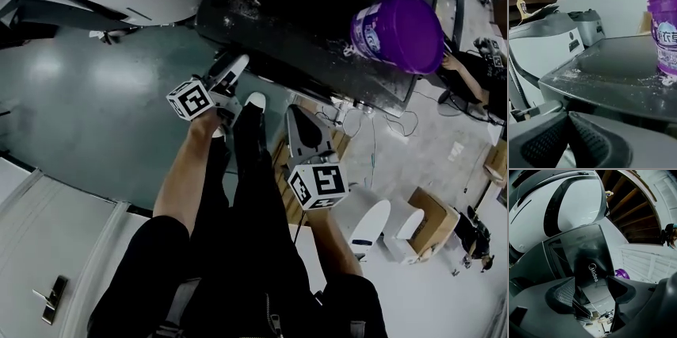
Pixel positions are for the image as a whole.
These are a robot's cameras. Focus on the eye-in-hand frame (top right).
How far back from the lens is the spot at pixel column 510, row 78? (Unit: inches)
~24.1 in
What depth does the camera see the spot at pixel column 621, row 53 at? (Unit: inches)
~15.6 in
Give me the direct distance from the spot at pixel column 552, row 0 to the spot at pixel column 660, row 8. (Unit: inches)
~74.5 in
The spot at pixel column 621, row 53 to the spot at pixel column 539, row 8, how far? (Unit: inches)
~69.6 in
